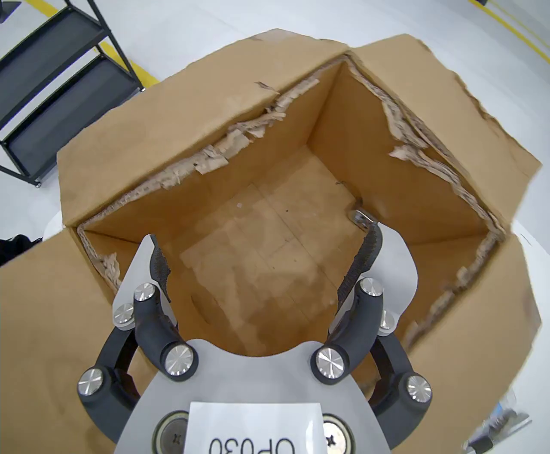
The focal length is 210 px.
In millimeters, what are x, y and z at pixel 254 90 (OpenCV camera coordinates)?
(-3, -124, 189)

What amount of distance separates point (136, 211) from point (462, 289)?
299 mm

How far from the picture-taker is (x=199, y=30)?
1196mm

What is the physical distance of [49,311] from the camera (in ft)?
0.459

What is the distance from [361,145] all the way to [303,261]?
17.8 cm

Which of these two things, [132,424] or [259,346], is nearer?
[132,424]

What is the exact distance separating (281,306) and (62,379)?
0.763 ft

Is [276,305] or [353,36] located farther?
[353,36]

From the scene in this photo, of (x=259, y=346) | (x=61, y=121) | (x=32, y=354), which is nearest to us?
(x=32, y=354)

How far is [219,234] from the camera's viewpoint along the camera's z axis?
1.037 ft

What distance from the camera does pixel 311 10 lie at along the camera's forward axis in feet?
4.049

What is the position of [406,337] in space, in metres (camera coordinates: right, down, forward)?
(0.121, 0.093, 0.157)

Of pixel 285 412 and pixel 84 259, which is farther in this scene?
pixel 84 259

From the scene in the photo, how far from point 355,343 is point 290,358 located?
0.069ft

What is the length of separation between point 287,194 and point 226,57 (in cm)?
19.3

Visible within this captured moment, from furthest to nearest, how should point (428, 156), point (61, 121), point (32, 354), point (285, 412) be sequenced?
point (61, 121) > point (428, 156) > point (32, 354) > point (285, 412)

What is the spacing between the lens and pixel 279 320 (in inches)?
11.51

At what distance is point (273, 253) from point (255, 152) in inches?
5.85

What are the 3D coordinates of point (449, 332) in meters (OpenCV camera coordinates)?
(0.153, 0.086, 0.148)

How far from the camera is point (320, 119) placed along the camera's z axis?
0.908 feet

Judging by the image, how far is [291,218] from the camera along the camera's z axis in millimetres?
322

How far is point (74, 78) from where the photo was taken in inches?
40.21

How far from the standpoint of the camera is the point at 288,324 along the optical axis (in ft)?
0.955
